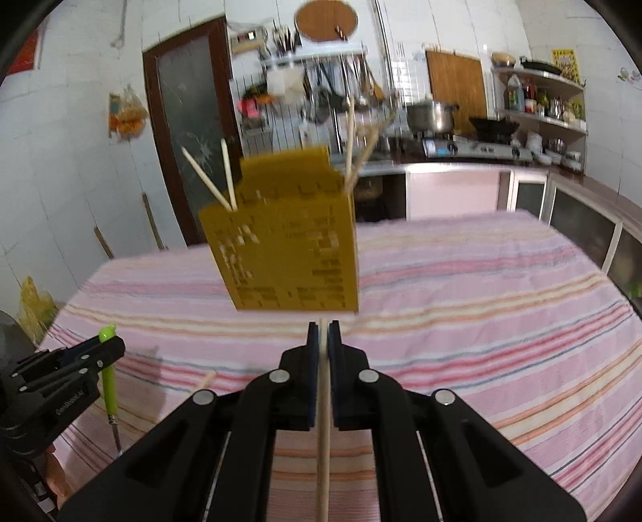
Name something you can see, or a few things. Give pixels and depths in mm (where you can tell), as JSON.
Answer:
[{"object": "gas stove", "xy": [473, 149], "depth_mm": 907}, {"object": "wire rack", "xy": [257, 136]}, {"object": "striped-cloth-covered table", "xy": [481, 289], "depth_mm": 248}, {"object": "steel pot", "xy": [431, 115], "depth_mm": 926}]

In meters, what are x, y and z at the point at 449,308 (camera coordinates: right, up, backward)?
(0.135, -0.048, -0.235)

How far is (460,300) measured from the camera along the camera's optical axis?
0.24 m

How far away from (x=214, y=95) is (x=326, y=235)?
5.106 ft

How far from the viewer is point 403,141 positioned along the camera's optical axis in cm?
116.4

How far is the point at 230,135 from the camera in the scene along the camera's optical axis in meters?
1.33

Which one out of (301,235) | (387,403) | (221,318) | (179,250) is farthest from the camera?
(179,250)

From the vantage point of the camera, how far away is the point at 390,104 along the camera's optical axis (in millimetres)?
1202

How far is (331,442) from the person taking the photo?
0.14 metres

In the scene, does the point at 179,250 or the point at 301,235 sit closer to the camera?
the point at 301,235

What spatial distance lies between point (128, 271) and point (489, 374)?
62.6 cm

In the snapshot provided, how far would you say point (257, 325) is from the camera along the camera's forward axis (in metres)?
0.26

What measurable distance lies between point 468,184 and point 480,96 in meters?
0.86

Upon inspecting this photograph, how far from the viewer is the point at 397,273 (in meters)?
0.30

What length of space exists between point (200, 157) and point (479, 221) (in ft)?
5.33

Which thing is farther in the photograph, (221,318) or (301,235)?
(221,318)

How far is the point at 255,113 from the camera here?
1225 millimetres

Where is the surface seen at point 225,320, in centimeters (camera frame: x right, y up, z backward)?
(-11.6, -6.8, -27.5)
